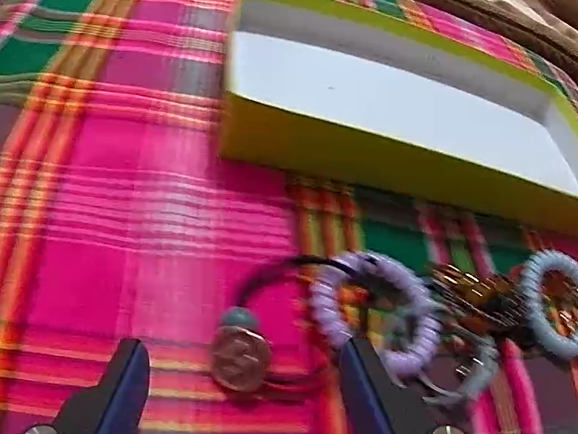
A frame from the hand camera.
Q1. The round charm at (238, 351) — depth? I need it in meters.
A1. 0.138 meters

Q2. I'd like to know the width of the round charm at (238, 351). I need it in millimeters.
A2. 18 millimeters

